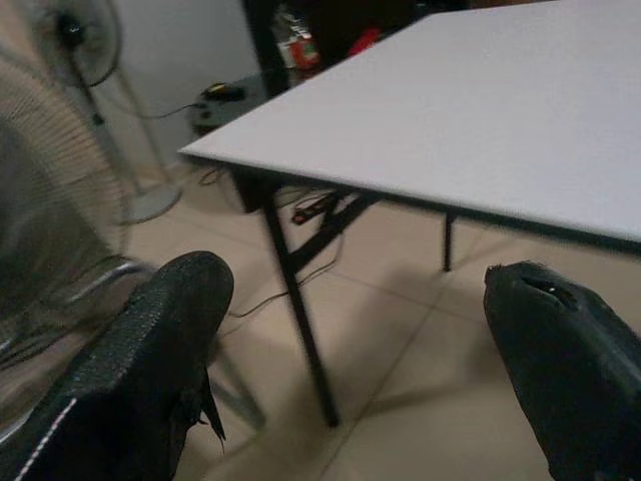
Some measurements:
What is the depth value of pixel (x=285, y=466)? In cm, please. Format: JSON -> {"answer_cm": 83.9}
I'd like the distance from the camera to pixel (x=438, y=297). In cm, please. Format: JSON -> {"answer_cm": 104.7}
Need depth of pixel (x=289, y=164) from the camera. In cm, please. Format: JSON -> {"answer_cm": 45.5}
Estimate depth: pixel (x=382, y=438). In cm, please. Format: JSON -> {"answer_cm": 82.9}
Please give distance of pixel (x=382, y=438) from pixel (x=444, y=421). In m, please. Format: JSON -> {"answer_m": 0.130}
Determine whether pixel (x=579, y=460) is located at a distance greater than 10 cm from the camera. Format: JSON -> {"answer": false}
